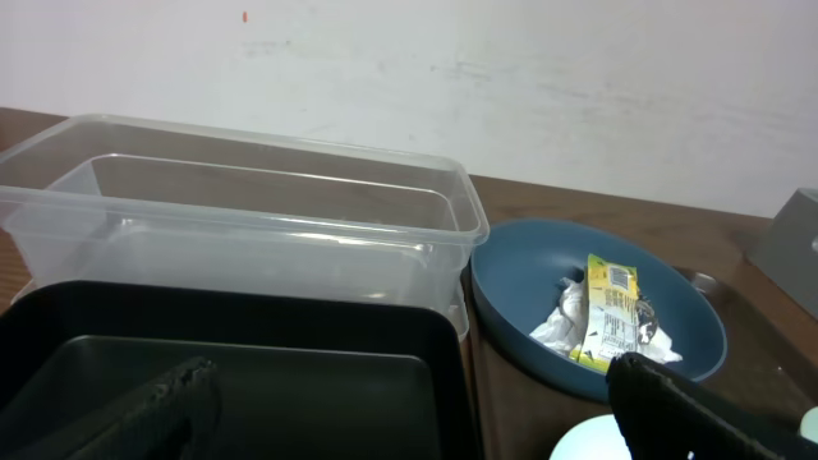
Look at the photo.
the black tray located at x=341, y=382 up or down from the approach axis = down
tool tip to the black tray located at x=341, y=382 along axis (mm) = 137
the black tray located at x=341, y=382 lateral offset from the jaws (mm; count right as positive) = -47
